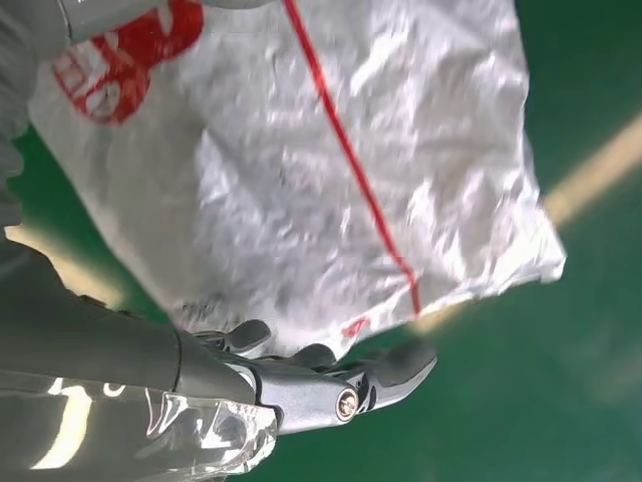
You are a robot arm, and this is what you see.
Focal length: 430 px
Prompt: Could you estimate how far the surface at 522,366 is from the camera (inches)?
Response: 14.5 inches.

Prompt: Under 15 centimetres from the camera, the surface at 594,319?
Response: No.

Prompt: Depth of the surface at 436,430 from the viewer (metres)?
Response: 0.382 metres.

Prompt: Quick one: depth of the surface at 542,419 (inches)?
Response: 14.8 inches.

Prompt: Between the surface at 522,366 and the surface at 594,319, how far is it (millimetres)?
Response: 70 millimetres.

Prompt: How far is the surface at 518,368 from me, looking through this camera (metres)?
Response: 0.369 metres.

